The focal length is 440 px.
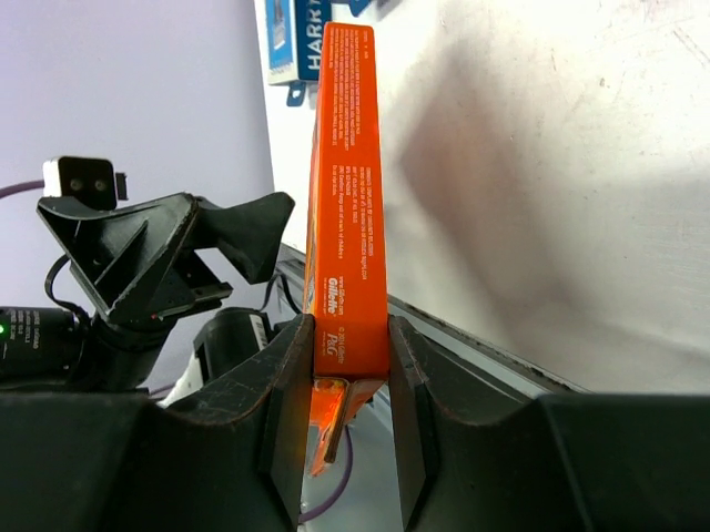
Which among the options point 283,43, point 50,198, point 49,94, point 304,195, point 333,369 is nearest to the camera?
point 333,369

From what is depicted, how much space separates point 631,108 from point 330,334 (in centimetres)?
12.7

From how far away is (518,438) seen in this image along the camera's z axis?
3.4 centimetres

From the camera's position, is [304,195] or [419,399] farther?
[304,195]

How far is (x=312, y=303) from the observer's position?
153 mm

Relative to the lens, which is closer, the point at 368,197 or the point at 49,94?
the point at 368,197

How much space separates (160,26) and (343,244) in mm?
655

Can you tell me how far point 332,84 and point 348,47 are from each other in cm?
2.5

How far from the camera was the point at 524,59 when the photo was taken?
0.187 m

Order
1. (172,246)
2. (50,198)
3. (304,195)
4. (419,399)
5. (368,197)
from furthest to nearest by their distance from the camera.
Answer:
(304,195) > (50,198) > (172,246) > (368,197) > (419,399)

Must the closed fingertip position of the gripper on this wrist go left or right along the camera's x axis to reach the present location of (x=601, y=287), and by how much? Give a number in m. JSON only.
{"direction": "right", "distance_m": 0.100}

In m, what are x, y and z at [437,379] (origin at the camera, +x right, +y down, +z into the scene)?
(0.017, 0.023, 0.088)

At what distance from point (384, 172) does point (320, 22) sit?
155 mm

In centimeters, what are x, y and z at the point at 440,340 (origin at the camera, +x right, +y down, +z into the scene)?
(5.7, 4.9, 28.3)

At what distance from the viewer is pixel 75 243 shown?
264mm

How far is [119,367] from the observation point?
0.332 m

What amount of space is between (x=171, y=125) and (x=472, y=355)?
0.596 m

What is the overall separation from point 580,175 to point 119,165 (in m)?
0.654

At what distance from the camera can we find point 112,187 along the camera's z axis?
34.6 centimetres

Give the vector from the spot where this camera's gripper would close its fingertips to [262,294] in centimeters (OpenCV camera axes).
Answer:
(-15.4, 3.3, 61.2)

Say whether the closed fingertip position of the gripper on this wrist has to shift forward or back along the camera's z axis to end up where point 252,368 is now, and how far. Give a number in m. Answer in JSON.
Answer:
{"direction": "back", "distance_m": 0.053}

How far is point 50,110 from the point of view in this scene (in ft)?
1.971

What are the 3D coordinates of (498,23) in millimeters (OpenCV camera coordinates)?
(67, -110, 197)

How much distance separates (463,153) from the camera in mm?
237

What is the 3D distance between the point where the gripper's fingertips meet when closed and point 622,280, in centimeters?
10.4

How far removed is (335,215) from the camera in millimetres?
159

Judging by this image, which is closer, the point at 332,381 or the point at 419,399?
the point at 419,399
